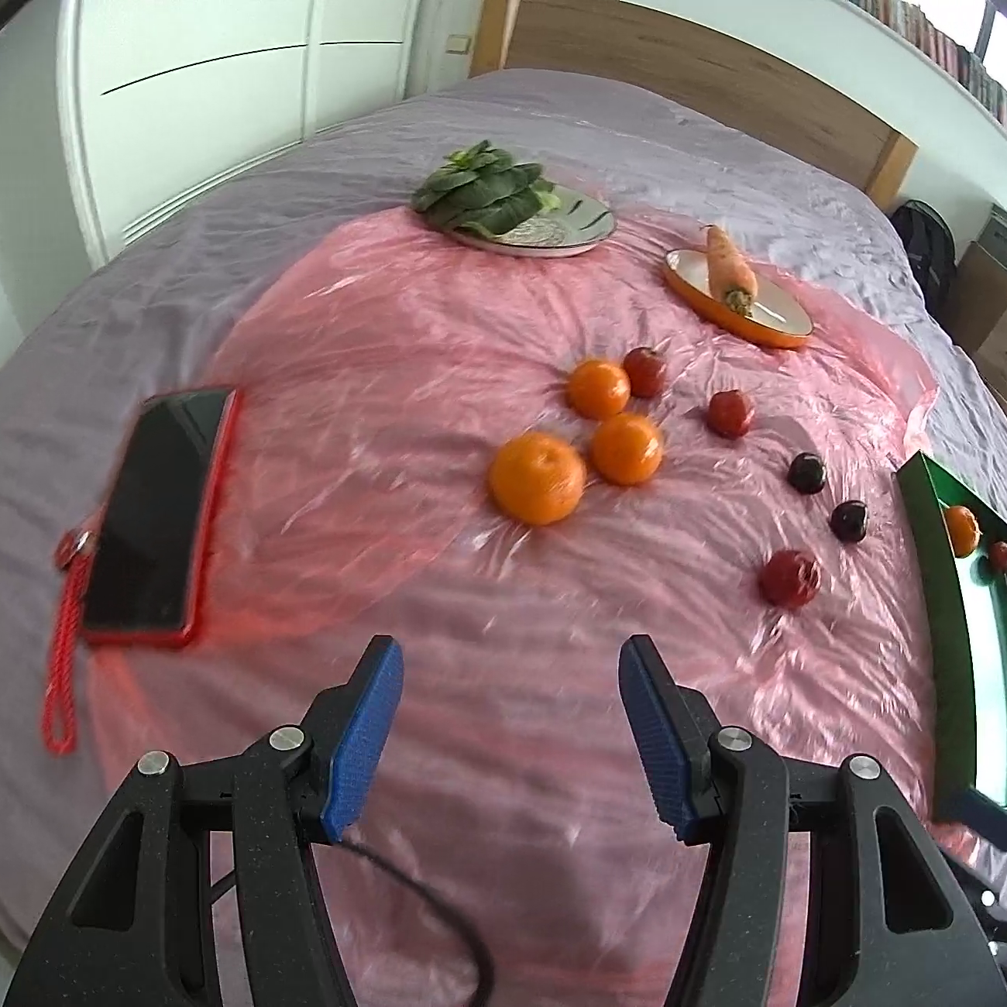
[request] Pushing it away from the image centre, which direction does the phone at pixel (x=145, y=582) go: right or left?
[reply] Left.
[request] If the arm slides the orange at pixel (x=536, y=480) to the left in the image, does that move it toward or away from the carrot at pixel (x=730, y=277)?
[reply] Away from.
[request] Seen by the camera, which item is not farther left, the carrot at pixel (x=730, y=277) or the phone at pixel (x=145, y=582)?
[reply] The carrot.
